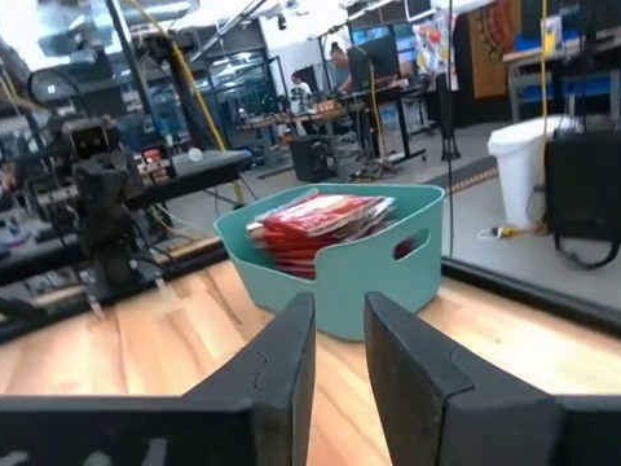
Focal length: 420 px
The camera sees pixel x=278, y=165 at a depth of 5167 millimetres.
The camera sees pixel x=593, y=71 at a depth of 2432 millimetres.
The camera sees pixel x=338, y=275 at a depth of 394 millimetres.
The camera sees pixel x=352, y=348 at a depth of 428 millimetres.
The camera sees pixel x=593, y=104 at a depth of 2839 millimetres.
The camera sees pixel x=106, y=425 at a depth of 35 millimetres.
